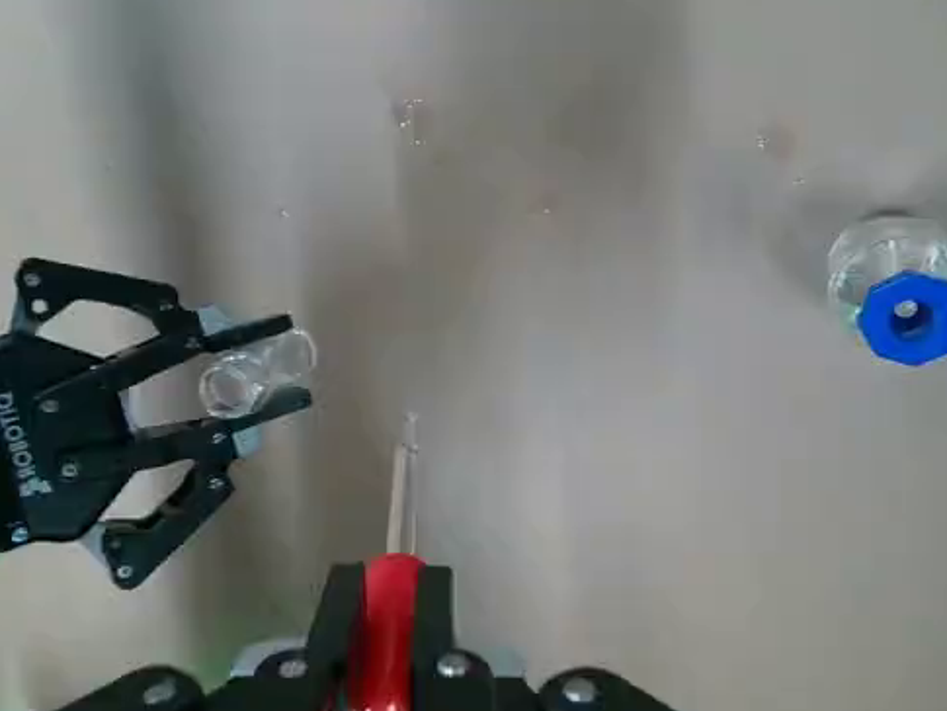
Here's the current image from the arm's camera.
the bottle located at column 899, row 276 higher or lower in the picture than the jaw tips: Higher.
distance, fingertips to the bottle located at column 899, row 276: 10 in.
